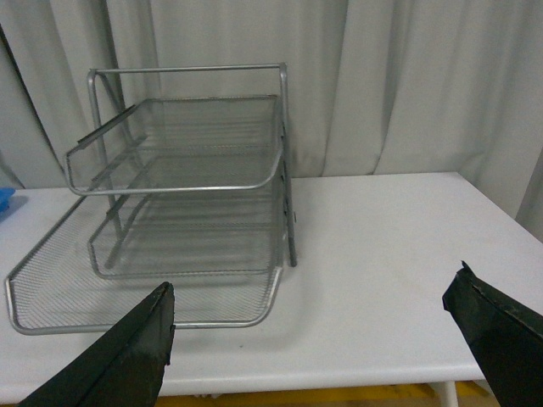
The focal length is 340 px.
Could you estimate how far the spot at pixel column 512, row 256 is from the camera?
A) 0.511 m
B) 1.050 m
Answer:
A
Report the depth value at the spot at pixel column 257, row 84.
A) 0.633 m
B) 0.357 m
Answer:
A
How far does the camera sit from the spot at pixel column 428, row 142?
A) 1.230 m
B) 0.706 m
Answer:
B
